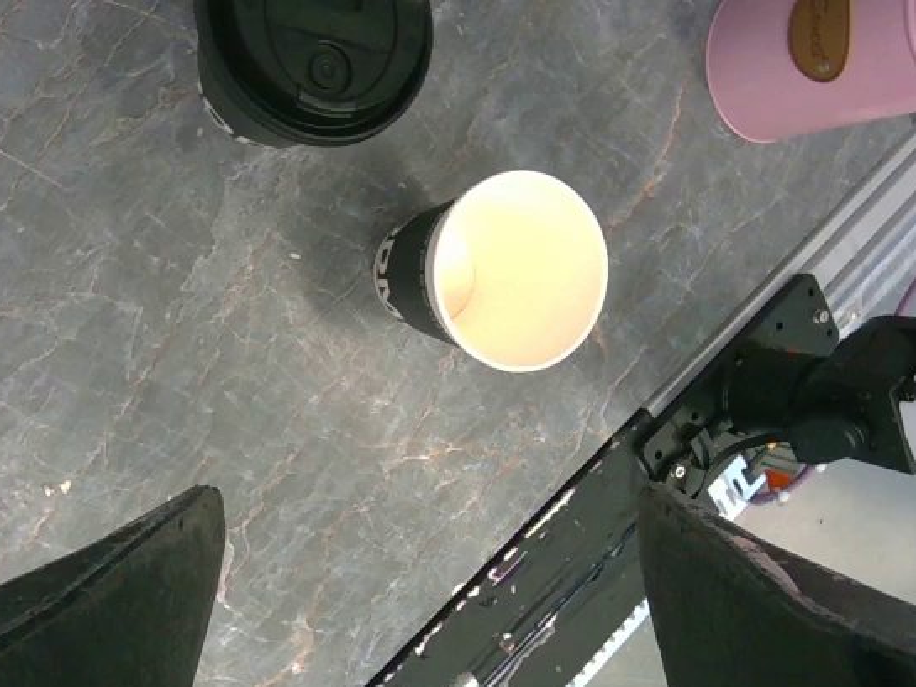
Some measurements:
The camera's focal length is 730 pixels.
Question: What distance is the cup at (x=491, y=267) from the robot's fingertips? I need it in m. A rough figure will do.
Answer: 0.27

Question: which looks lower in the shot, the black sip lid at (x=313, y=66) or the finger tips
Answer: the finger tips

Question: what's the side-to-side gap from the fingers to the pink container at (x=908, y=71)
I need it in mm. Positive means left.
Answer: -253

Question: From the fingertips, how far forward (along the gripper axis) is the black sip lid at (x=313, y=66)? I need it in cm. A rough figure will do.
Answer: 18

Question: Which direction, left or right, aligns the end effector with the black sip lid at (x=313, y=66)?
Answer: left

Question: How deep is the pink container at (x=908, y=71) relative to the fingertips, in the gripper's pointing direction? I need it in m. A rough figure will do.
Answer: 0.30

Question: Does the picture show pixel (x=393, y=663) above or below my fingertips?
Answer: below

